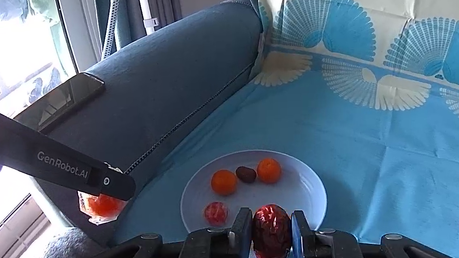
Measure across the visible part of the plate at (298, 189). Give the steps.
Physical size ≈ 20.0 cm
Opposite edges: (183, 191), (324, 188)
Size in the image = √((324 - 183)² + (191 - 188)²) = 141 px
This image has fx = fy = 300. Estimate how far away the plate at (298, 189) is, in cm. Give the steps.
Distance from the camera = focal length × physical size / size in the image = 300 × 20.0 / 141 = 42.6 cm
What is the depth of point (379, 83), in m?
0.683
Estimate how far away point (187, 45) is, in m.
0.557
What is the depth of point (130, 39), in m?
0.901
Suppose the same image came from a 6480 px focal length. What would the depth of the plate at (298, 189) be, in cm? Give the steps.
Distance from the camera = focal length × physical size / size in the image = 6480 × 20.0 / 141 = 919.1 cm
